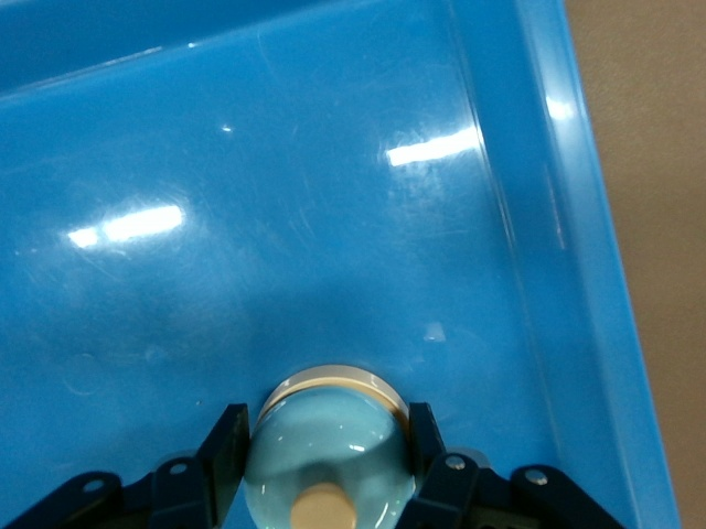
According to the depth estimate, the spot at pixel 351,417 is 140 mm from the camera.
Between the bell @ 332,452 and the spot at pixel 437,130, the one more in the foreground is the bell @ 332,452.
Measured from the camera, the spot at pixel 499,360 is 164 mm away.
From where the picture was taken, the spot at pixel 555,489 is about 99 mm away.
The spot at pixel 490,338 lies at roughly 163 mm from the camera.
